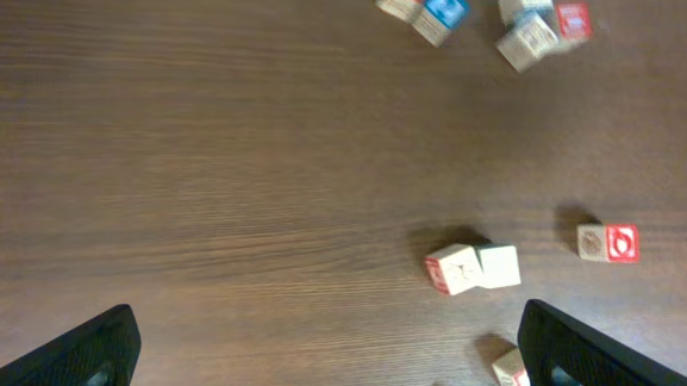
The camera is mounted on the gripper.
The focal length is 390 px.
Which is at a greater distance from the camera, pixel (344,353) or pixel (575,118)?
pixel (575,118)
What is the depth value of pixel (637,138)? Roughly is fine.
38 centimeters
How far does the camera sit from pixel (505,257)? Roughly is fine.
31 centimeters
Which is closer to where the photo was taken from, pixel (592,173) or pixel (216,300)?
pixel (216,300)
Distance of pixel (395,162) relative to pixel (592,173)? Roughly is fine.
19 centimeters
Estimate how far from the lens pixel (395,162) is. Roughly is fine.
33 centimeters
